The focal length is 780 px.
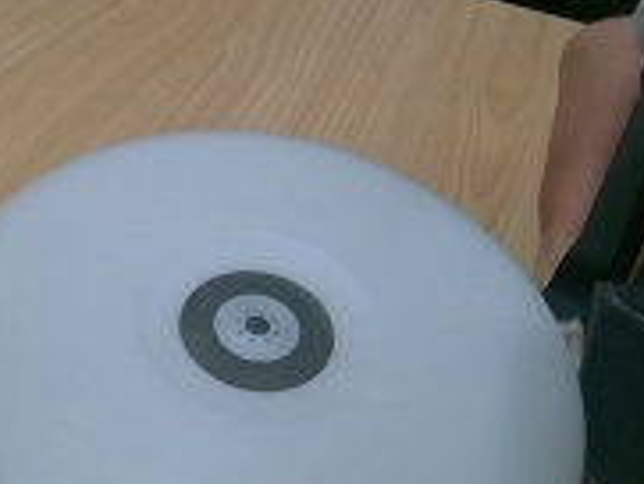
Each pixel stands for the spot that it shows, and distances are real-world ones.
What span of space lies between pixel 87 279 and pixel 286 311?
0.074ft

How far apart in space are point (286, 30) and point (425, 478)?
34.6 cm

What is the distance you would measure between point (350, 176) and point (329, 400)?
34 millimetres

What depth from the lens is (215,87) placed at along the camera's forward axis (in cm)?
34.8

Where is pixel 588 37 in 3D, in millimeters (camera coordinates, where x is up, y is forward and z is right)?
(43, 180, 55)

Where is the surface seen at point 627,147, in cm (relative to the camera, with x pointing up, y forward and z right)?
(1.7, 15.9, 5.6)

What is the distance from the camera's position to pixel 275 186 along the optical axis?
98 mm

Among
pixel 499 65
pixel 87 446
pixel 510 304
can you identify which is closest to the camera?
pixel 87 446

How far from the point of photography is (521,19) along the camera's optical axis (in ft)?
1.48

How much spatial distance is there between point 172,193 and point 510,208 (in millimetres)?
251

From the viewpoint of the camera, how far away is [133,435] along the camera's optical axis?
7.2 centimetres

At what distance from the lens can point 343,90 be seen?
14.43 inches

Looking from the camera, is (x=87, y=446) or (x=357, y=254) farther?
(x=357, y=254)

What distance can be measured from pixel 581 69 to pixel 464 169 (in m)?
0.17

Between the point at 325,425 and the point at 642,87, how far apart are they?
0.371 feet

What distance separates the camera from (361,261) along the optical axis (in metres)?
0.09

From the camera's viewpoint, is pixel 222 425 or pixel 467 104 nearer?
pixel 222 425

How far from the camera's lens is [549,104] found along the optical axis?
39.2 centimetres

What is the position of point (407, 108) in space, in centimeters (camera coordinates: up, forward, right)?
(6.0, 36.5, 3.6)

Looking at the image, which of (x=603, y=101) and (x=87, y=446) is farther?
(x=603, y=101)

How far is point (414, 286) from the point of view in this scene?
0.09 m

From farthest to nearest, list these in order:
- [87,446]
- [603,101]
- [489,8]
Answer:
1. [489,8]
2. [603,101]
3. [87,446]

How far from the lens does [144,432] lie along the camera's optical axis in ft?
0.24
